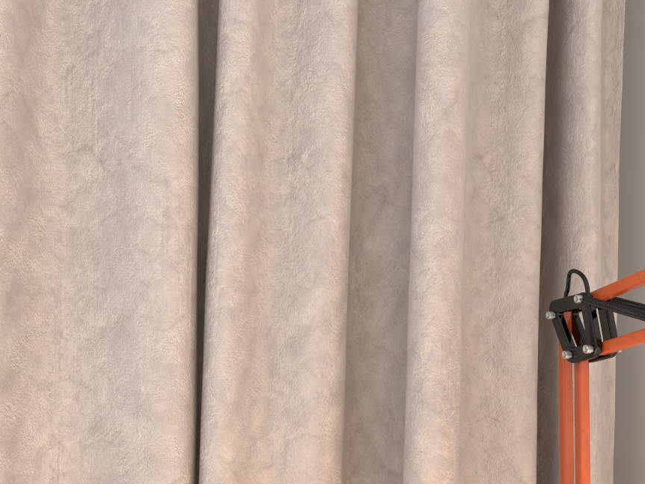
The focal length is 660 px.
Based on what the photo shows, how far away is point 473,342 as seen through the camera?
66 cm

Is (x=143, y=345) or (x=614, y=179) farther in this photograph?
(x=614, y=179)

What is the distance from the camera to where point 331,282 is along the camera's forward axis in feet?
2.00

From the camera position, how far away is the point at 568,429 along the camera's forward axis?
526 millimetres

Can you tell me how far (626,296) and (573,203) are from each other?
162 mm

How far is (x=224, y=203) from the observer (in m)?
0.58

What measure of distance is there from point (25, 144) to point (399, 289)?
14.7 inches

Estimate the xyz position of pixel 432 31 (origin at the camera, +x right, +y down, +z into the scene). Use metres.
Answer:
(0.10, -0.19, 0.59)

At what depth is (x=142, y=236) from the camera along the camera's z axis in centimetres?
57

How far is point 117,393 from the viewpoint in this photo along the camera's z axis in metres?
0.58

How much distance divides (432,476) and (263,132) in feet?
1.12

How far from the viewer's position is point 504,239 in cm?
65

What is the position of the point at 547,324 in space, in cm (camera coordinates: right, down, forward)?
(24, 9, 70)

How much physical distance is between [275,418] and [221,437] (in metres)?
0.06

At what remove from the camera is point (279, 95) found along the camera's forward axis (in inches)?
24.6

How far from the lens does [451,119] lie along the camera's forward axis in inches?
23.1

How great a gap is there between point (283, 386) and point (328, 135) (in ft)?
0.77

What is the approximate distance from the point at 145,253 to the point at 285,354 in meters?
0.16

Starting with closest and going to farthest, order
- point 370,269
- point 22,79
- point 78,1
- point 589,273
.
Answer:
point 22,79 → point 78,1 → point 589,273 → point 370,269

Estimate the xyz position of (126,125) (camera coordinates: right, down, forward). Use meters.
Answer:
(-0.17, -0.10, 0.57)

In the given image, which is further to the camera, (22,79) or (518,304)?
(518,304)

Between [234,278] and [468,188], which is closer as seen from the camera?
[234,278]

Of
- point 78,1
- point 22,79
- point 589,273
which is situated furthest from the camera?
point 589,273
